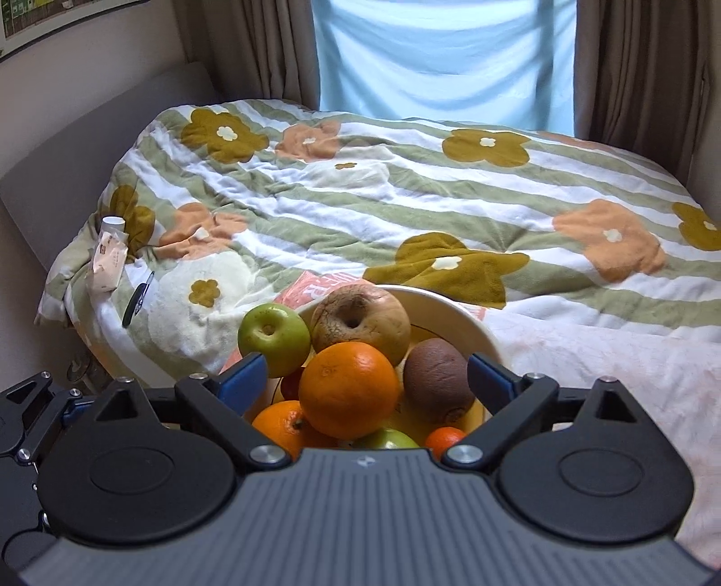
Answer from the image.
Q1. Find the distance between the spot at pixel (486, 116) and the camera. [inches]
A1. Roughly 49 inches.

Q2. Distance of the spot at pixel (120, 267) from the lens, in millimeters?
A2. Roughly 711 millimeters.

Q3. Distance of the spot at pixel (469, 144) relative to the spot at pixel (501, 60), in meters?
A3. Roughly 0.57 meters.

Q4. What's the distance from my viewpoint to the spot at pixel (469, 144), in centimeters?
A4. Roughly 91 centimeters.

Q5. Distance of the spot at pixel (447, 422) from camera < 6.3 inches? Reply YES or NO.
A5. NO.

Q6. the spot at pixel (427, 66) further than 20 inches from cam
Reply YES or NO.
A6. YES.

